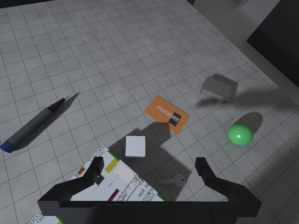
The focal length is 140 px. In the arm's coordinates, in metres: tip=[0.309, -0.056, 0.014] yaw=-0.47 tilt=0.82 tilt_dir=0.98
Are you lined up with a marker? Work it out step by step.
Marker: at (30, 127)
Where the gripper would land if it went straight down: (141, 168)
Offset right in the picture ≈ -0.191 m
Offset up in the picture ≈ 0.061 m
Picture right, in the arm's axes = (cos(yaw), sin(yaw)) = (cos(-0.47), sin(-0.47)) = (0.892, -0.453)
Picture up, in the arm's axes = (-sin(yaw), cos(yaw)) = (0.453, 0.892)
Move = offset right × picture right + offset up × picture up = -0.191 × (0.892, -0.453) + 0.061 × (0.453, 0.892) = (-0.143, 0.141) m
Target = tip + move = (0.309, -0.056) + (-0.143, 0.141) = (0.166, 0.085) m
Length of the move = √((-0.143)² + 0.141²) = 0.201 m
Lined up (within 0.02 m)? 0.201 ≥ 0.02, so no
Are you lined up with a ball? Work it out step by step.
Ball: at (240, 134)
Where the gripper would land if it went straight down: (141, 168)
Offset right in the picture ≈ 0.181 m
Offset up in the picture ≈ 0.058 m
Picture right, in the arm's axes = (cos(yaw), sin(yaw)) = (cos(-0.47), sin(-0.47)) = (0.892, -0.453)
Picture up, in the arm's axes = (-sin(yaw), cos(yaw)) = (0.453, 0.892)
Move = offset right × picture right + offset up × picture up = 0.181 × (0.892, -0.453) + 0.058 × (0.453, 0.892) = (0.188, -0.030) m
Target = tip + move = (0.309, -0.056) + (0.188, -0.030) = (0.497, -0.086) m
Length of the move = √(0.188² + (-0.030)²) = 0.190 m
Lined up (within 0.02 m)? 0.190 ≥ 0.02, so no
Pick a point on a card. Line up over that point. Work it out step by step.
Card: at (166, 114)
Where the gripper would land if it went straight down: (141, 168)
Offset right in the picture ≈ 0.052 m
Offset up in the picture ≈ 0.108 m
Picture right, in the arm's axes = (cos(yaw), sin(yaw)) = (cos(-0.47), sin(-0.47)) = (0.892, -0.453)
Picture up, in the arm's axes = (-sin(yaw), cos(yaw)) = (0.453, 0.892)
Move = offset right × picture right + offset up × picture up = 0.052 × (0.892, -0.453) + 0.108 × (0.453, 0.892) = (0.095, 0.073) m
Target = tip + move = (0.309, -0.056) + (0.095, 0.073) = (0.404, 0.017) m
Length of the move = √(0.095² + 0.073²) = 0.120 m
Lined up before moving (within 0.02 m)? 0.120 ≥ 0.02, so no
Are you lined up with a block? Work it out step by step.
Block: at (135, 147)
Where the gripper would land if it went straight down: (141, 168)
Offset right in the picture ≈ -0.013 m
Offset up in the picture ≈ 0.030 m
Picture right, in the arm's axes = (cos(yaw), sin(yaw)) = (cos(-0.47), sin(-0.47)) = (0.892, -0.453)
Picture up, in the arm's axes = (-sin(yaw), cos(yaw)) = (0.453, 0.892)
Move = offset right × picture right + offset up × picture up = -0.013 × (0.892, -0.453) + 0.030 × (0.453, 0.892) = (0.002, 0.033) m
Target = tip + move = (0.309, -0.056) + (0.002, 0.033) = (0.311, -0.023) m
Length of the move = √(0.002² + 0.033²) = 0.033 m
Lined up (within 0.02 m)? 0.033 ≥ 0.02, so no
